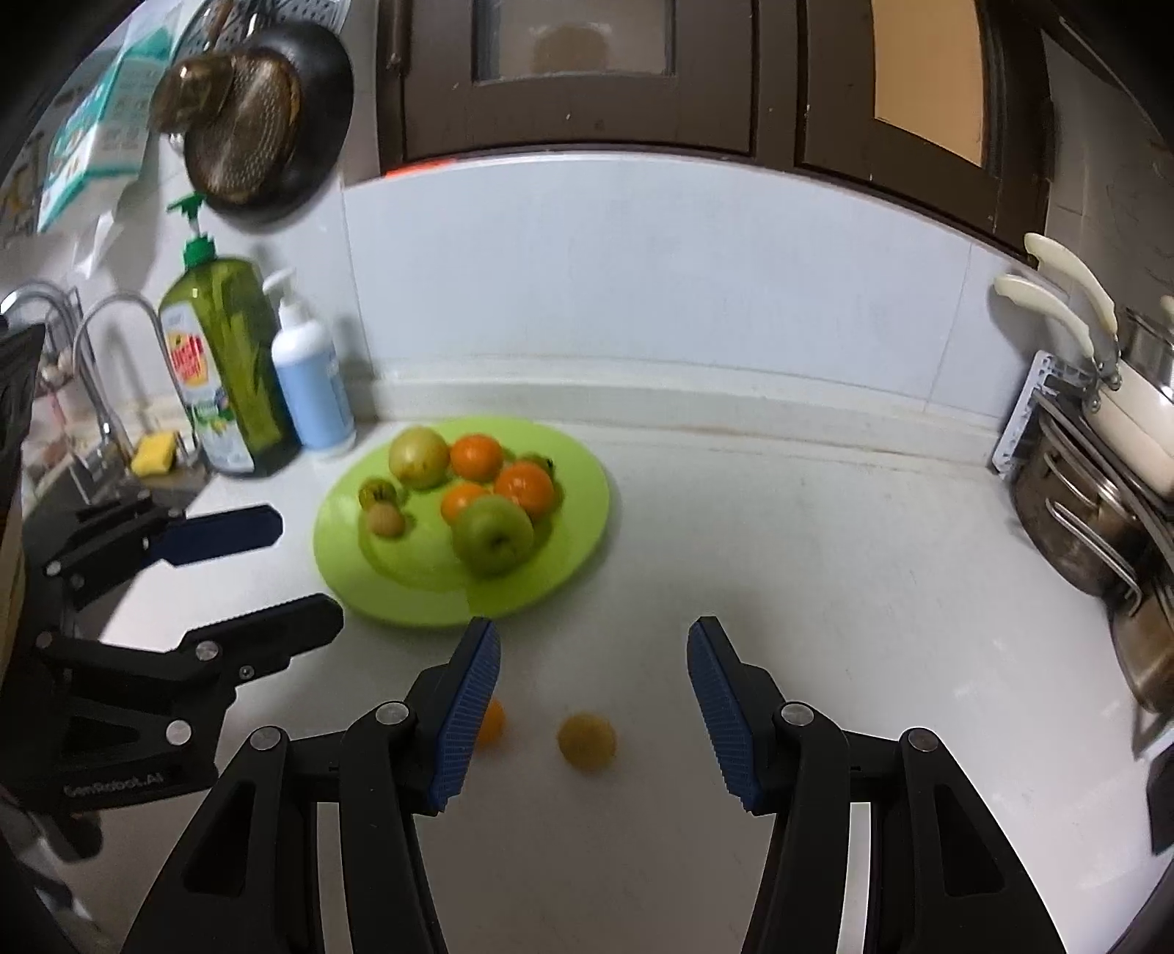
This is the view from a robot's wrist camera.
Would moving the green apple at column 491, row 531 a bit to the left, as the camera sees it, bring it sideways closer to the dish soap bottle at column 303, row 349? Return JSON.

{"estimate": "yes"}

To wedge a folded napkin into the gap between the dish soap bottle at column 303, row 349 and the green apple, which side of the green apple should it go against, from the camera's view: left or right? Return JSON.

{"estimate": "left"}

